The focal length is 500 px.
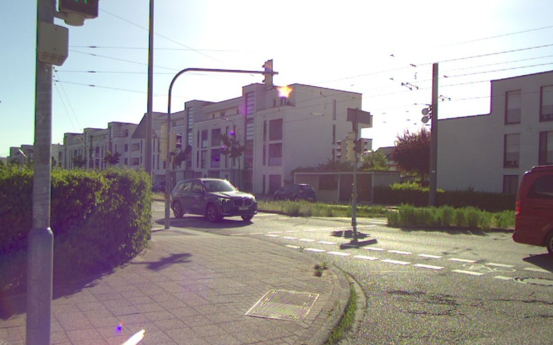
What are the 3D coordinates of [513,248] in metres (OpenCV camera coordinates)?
(5.39, 1.63, 11.94)

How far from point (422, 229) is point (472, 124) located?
26.5 m

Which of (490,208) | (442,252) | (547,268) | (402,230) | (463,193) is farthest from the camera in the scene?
(463,193)

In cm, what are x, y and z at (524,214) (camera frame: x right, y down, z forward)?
(539, 86, 1146)

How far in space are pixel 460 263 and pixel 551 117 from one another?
3042cm

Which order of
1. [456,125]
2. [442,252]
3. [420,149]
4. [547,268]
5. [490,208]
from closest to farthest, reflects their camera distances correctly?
[547,268] < [442,252] < [490,208] < [456,125] < [420,149]

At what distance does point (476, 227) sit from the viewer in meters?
16.5

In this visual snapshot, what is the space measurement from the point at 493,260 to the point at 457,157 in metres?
32.4

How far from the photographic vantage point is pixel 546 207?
11.1 metres

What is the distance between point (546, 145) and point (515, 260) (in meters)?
29.1

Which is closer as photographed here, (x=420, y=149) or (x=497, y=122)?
(x=497, y=122)

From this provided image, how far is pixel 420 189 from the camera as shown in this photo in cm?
3866

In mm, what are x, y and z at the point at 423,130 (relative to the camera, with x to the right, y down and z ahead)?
(14322, -3700, 48893)

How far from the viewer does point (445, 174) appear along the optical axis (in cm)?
4161

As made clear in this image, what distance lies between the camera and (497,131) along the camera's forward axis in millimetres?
38451

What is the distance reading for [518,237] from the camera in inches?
456

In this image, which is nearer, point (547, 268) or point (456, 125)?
point (547, 268)

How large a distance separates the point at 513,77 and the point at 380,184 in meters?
11.6

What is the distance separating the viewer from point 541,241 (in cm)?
1126

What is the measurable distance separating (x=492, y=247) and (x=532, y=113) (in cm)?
2805

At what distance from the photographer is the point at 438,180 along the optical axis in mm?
41853

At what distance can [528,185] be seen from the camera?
37.6ft
